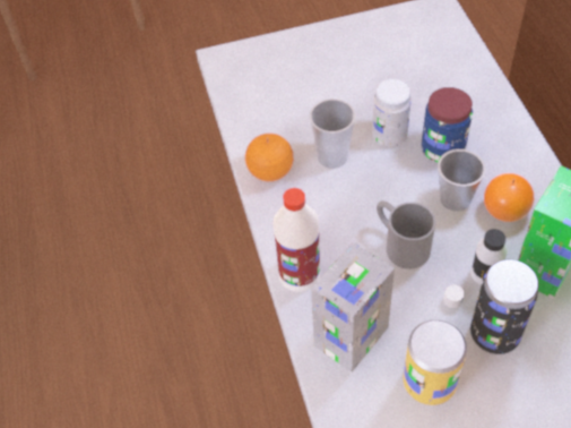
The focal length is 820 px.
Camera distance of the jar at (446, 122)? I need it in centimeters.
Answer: 127 cm
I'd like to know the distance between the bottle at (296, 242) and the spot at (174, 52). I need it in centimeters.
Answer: 159 cm
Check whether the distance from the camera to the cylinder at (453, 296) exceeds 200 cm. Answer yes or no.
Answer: No
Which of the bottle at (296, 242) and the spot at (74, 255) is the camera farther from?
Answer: The spot at (74, 255)
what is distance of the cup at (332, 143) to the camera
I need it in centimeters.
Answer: 129 cm
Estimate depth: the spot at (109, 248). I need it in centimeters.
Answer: 214 cm
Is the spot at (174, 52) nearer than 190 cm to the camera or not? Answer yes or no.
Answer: No
